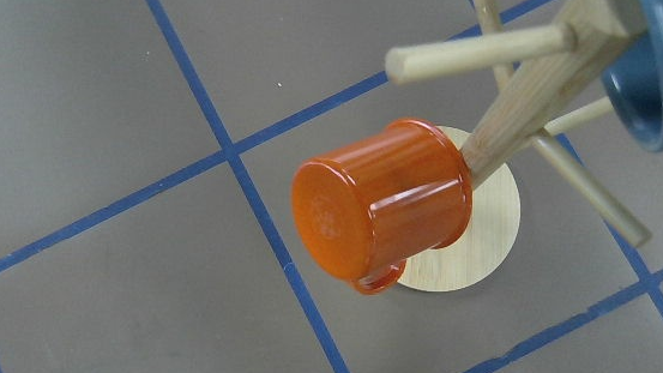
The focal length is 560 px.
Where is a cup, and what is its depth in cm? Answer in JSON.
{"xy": [386, 198], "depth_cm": 26.6}
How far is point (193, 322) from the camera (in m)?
0.430
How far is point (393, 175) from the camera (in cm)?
27.2
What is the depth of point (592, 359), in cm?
41.8
